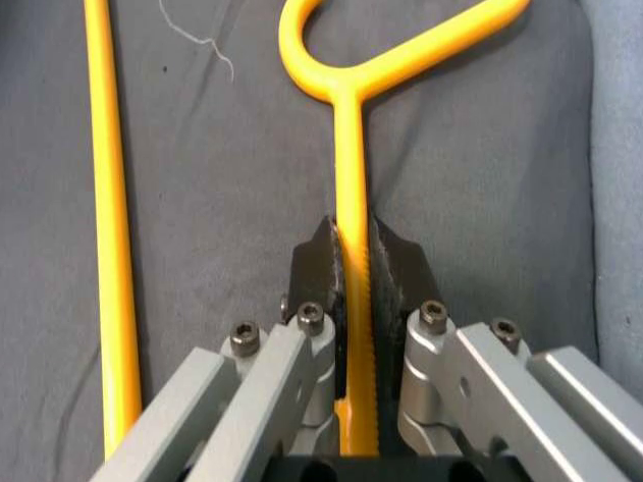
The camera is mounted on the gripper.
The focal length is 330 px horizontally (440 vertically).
Operator: Does the camera see the spot at <151, 430> from a shorter distance than the spot at <260, 183>?
Robot: yes
Operator: So how far away from us is the stem seen at <349, 149> in this picture?
Robot: 13.6 cm
Operator: The spot at <585, 68>: less than 7 cm from camera?
Robot: no
Operator: What's the straight distance from the stem seen at <349, 149> over to the spot at <299, 188>?
Robot: 2.6 cm
